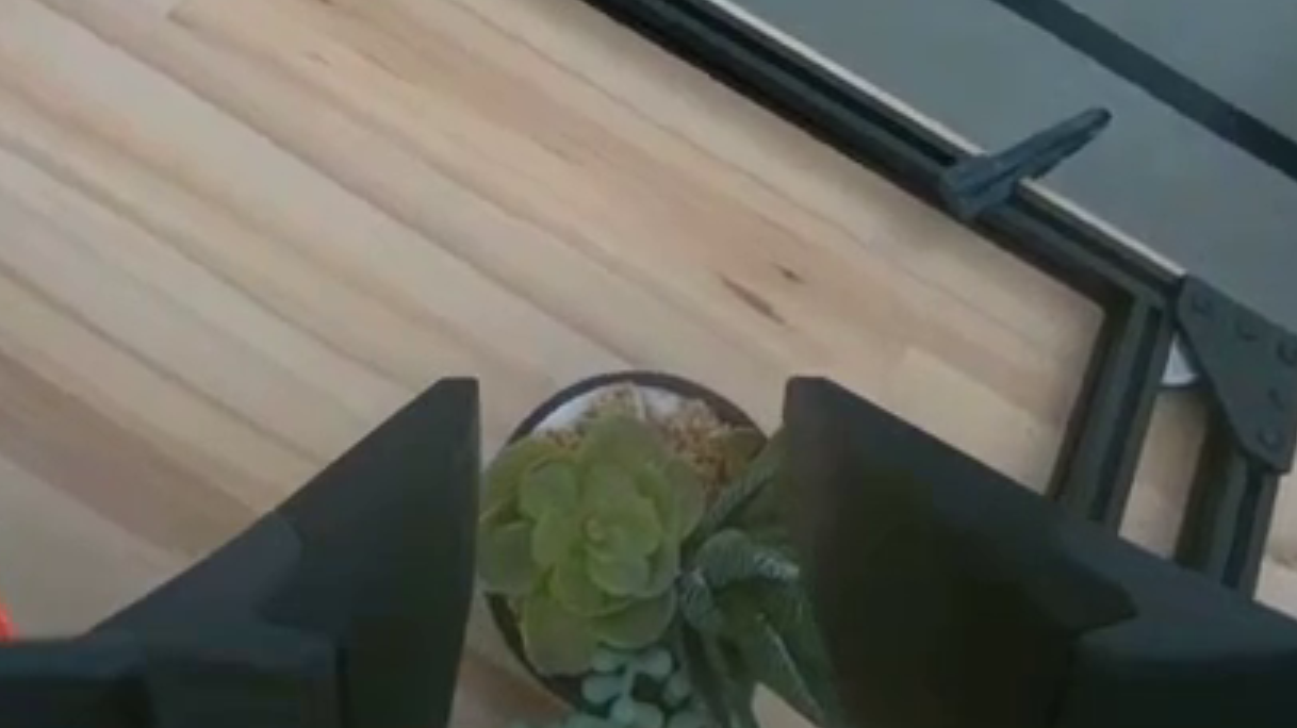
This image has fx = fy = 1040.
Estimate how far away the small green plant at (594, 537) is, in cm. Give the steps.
Physical size ~ 6.2 cm
Edges: (556, 439), (638, 650)
Size in pixels = sqrt((638 - 556)**2 + (650 - 439)**2) = 226 px
Distance = focal length * physical size / size in pixels = 1040 * 6.2 / 226 = 28.5 cm
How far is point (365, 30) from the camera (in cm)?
42.6
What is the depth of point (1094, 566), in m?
0.065
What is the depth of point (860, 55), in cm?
153.9
